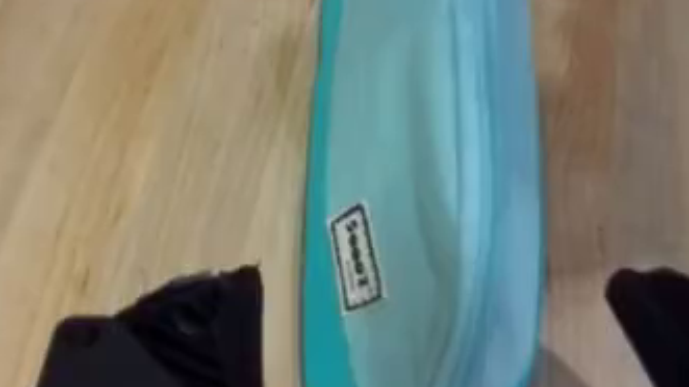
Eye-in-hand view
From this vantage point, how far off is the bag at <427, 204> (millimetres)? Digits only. 207
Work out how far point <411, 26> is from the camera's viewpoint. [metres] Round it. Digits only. 0.23
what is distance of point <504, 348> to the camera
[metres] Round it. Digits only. 0.22
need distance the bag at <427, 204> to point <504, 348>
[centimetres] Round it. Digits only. 5
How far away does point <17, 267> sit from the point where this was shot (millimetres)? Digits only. 275
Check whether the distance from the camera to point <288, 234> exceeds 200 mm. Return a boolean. true
